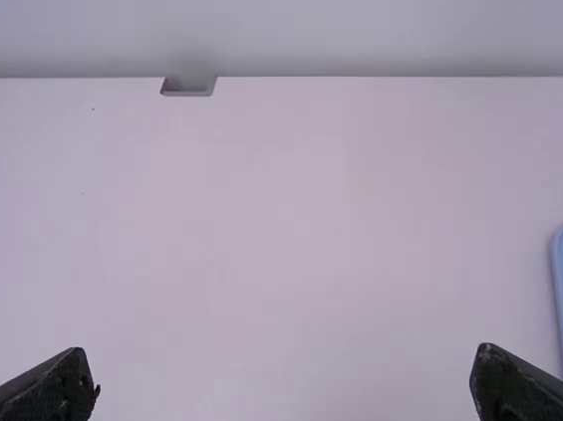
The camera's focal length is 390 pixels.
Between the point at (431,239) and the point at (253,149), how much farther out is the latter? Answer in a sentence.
The depth of the point at (253,149) minus the depth of the point at (431,239) comes out to 7.2 cm.

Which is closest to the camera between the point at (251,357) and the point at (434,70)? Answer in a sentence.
Between the point at (251,357) and the point at (434,70), the one closer to the camera is the point at (251,357).

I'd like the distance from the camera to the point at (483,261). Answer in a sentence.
The distance between the lens and the point at (483,261) is 32.1 cm.

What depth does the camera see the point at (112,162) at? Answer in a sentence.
Along the camera's viewing axis, the point at (112,162) is 42.2 cm out.

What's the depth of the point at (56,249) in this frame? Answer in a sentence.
The point at (56,249) sits 37.6 cm from the camera.

